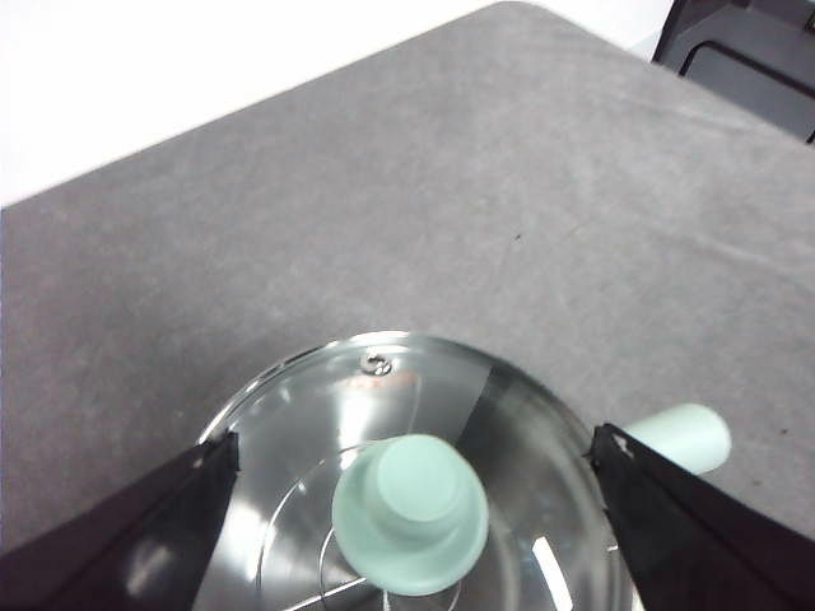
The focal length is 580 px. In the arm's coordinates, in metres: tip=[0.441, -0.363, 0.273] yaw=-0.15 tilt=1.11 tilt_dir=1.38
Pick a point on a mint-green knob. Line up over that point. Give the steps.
Mint-green knob: at (410, 513)
Where the gripper would land: (407, 551)
Gap right in the image ≈ 0.000 m
Gap up in the image ≈ 0.007 m
Image right, in the arm's axes = (cos(yaw), sin(yaw)) = (cos(-0.15), sin(-0.15)) = (0.989, -0.149)
Image up, in the arm's axes = (-sin(yaw), cos(yaw)) = (0.149, 0.989)
Move = gap right × image right + gap up × image up = 0.000 × (0.989, -0.149) + 0.007 × (0.149, 0.989) = (0.001, 0.007) m
Goal = tip + move = (0.441, -0.363) + (0.001, 0.007) = (0.442, -0.356) m
Length of the move = √(0.001² + 0.007²) = 0.007 m
Already lined up (within 0.02 m)? 0.007 < 0.02, so yes
